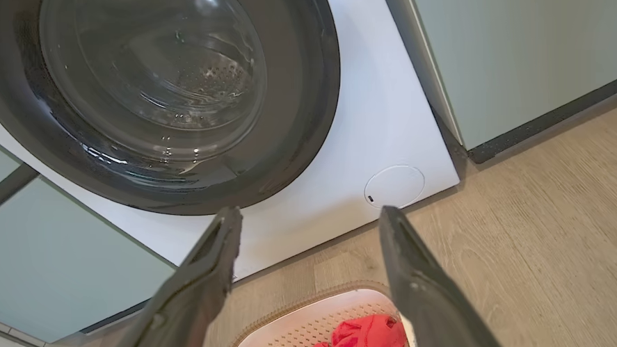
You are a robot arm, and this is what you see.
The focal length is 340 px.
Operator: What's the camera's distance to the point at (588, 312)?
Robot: Approx. 44.8 centimetres
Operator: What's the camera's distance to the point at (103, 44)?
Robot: Approx. 45.5 centimetres
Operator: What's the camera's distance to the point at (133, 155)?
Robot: Approx. 56.1 centimetres
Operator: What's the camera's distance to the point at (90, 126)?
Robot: Approx. 52.4 centimetres
